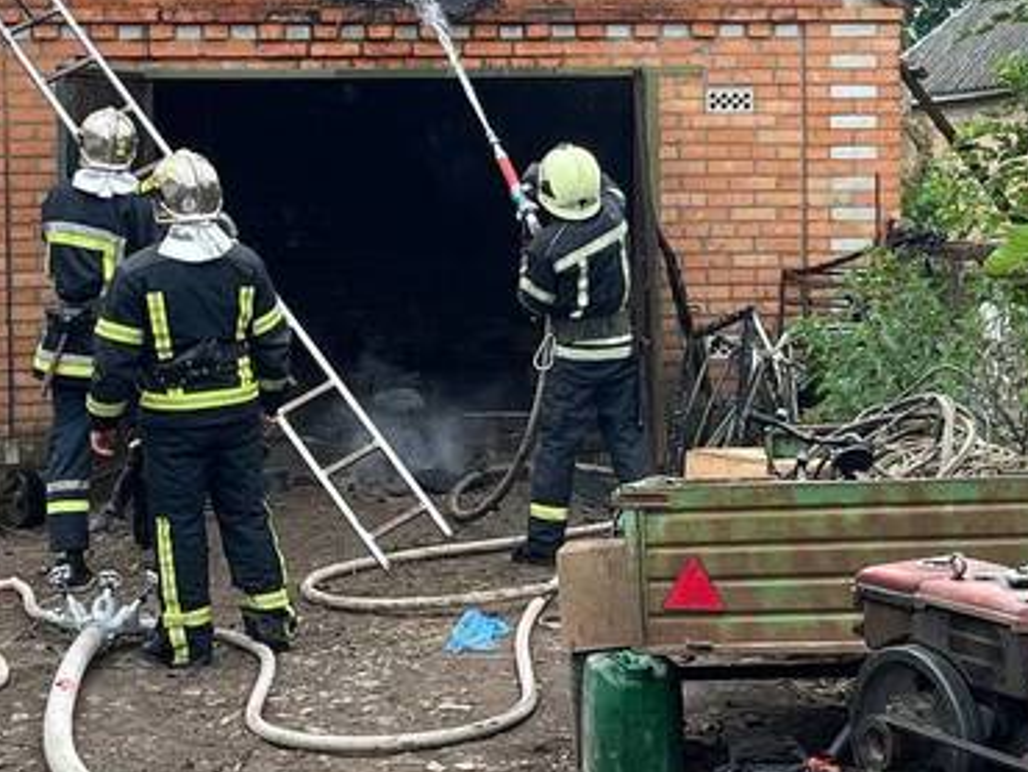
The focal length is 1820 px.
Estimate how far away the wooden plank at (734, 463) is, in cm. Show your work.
Edge pixels: (683, 463), (772, 464)
True size ~ 33.5 cm
Size in pixels = sqrt((772 - 683)**2 + (464 - 463)**2) = 89 px
Depth = focal length * true size / size in pixels = 1820 * 33.5 / 89 = 685.1 cm
